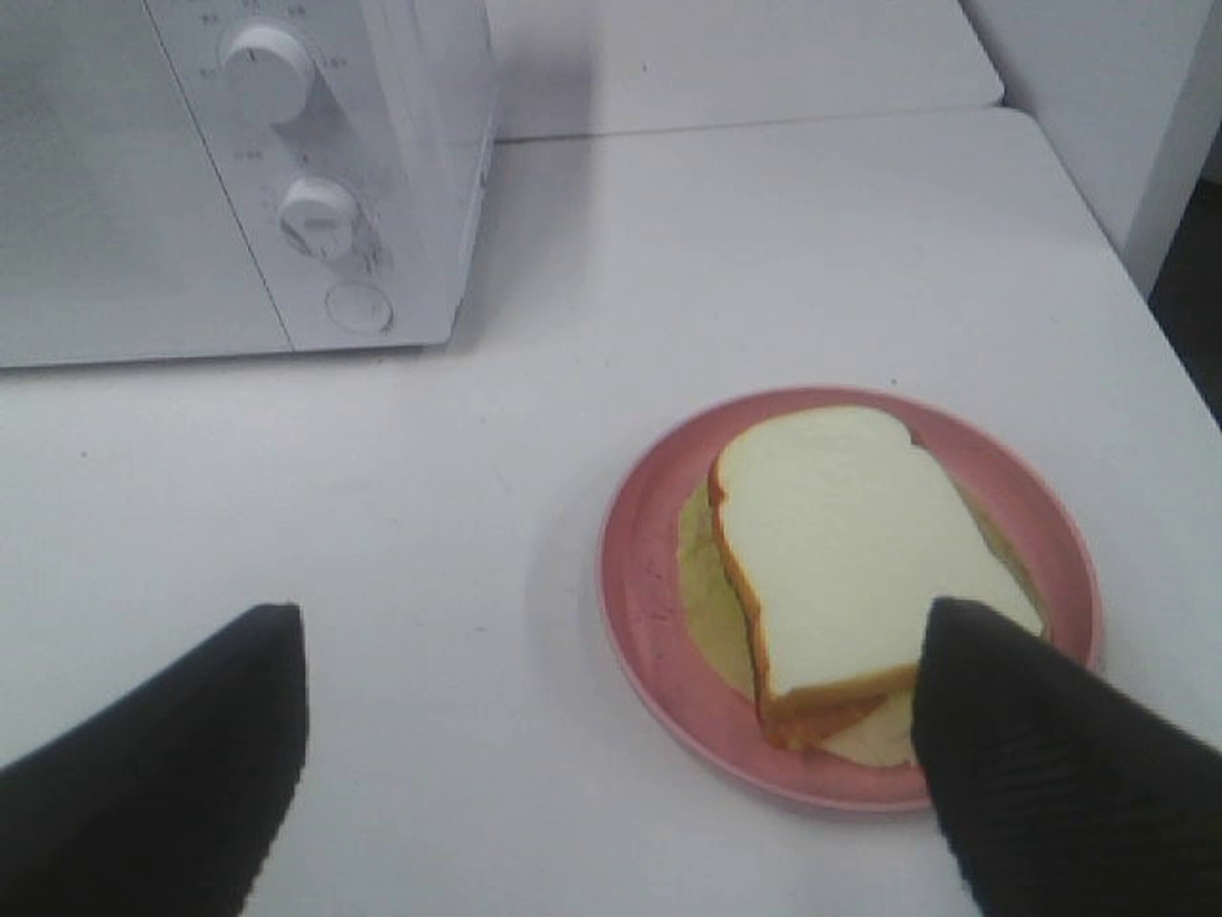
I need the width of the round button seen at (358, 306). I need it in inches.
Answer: 1.4 inches
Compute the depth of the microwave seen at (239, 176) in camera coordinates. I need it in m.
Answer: 0.474 metres
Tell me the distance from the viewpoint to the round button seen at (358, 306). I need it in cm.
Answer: 53.3 centimetres
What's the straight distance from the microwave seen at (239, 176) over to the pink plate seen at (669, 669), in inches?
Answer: 12.4 inches
